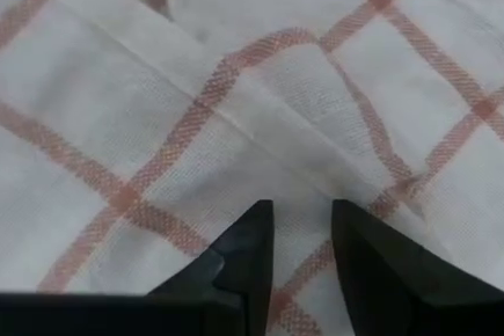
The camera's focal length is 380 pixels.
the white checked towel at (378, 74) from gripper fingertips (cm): 5.5
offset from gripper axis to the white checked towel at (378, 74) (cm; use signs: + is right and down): [2.6, -3.6]
